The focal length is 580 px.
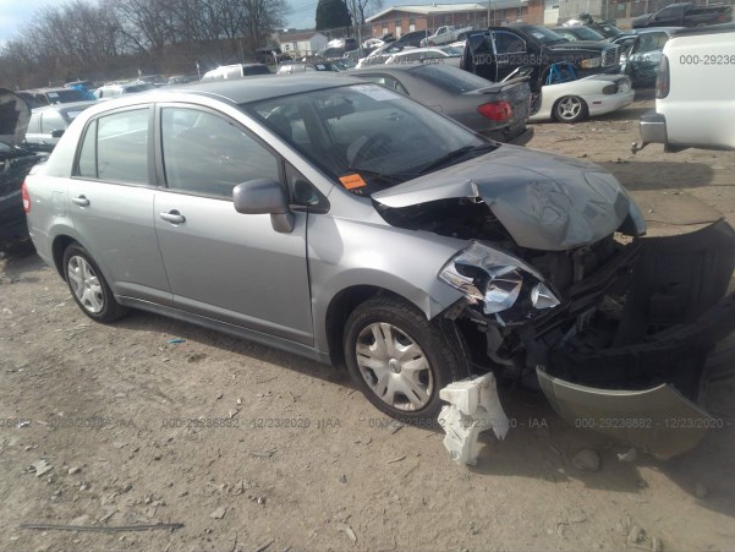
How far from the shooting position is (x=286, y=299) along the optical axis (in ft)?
10.8

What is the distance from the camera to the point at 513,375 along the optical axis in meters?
2.80

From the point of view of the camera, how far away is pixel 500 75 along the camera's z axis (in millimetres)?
12349

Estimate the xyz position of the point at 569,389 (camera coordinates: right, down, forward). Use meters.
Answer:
(0.82, 0.46, 2.38)

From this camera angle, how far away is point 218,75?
63.2 feet

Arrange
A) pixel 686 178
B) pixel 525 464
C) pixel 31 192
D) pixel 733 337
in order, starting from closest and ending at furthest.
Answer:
pixel 525 464, pixel 733 337, pixel 31 192, pixel 686 178

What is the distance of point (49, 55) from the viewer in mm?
61660

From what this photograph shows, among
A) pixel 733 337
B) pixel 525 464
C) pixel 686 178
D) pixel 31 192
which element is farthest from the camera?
pixel 686 178

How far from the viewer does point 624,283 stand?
328 centimetres

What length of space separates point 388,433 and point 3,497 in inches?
80.3

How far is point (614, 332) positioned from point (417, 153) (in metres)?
1.53

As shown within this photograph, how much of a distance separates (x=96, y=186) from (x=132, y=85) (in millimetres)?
19813

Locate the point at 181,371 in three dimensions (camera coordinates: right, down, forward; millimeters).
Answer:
(-1292, 663, 4030)

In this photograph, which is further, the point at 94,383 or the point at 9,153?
the point at 9,153

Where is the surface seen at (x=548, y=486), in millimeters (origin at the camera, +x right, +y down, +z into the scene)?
(816, 949, 2638)

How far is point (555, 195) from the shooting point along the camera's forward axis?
294cm

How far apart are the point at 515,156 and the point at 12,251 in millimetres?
6473

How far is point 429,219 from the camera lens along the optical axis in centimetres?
299

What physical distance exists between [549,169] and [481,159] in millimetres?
420

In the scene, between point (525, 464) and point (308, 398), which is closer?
point (525, 464)

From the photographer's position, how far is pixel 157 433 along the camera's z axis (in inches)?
133

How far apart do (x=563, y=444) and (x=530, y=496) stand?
399 mm

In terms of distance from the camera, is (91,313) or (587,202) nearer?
(587,202)
